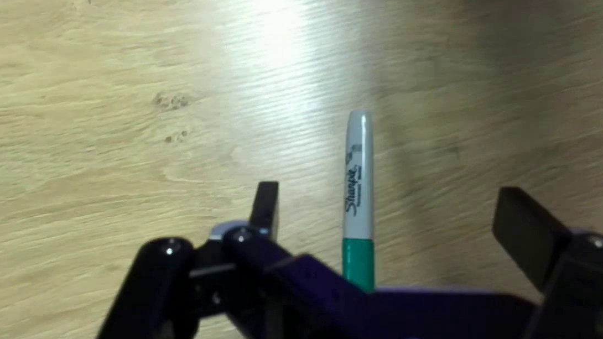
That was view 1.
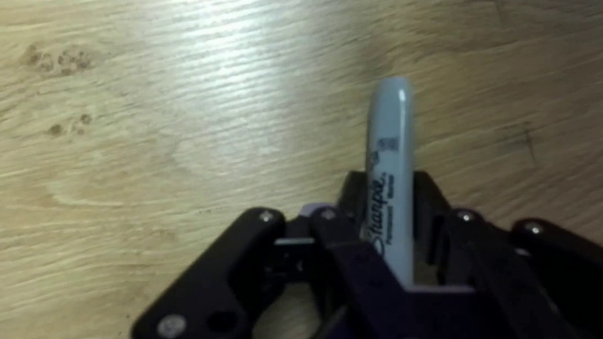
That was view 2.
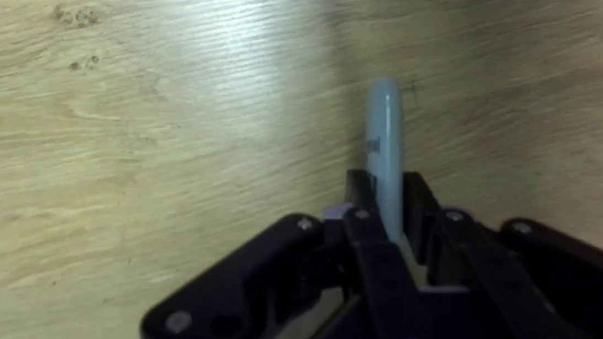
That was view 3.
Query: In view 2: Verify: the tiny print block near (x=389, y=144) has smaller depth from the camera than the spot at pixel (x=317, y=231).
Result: no
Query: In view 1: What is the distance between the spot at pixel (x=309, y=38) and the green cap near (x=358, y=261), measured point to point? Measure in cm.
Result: The direct distance between the spot at pixel (x=309, y=38) and the green cap near (x=358, y=261) works out to 16.4 cm.
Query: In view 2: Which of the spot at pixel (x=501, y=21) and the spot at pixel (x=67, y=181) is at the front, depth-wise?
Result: Weighing the spot at pixel (x=501, y=21) against the spot at pixel (x=67, y=181) for camera distance, the nearer is the spot at pixel (x=67, y=181).
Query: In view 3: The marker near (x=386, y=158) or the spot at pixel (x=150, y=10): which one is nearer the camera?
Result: From the camera's viewpoint, the closer of the marker near (x=386, y=158) and the spot at pixel (x=150, y=10) is the marker near (x=386, y=158).
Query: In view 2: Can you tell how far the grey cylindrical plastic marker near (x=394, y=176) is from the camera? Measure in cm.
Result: Measured from the camera, the grey cylindrical plastic marker near (x=394, y=176) is 15.4 cm away.
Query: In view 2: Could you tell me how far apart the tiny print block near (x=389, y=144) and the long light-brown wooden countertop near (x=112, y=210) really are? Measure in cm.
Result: The actual distance between the tiny print block near (x=389, y=144) and the long light-brown wooden countertop near (x=112, y=210) is close to 11.1 cm.
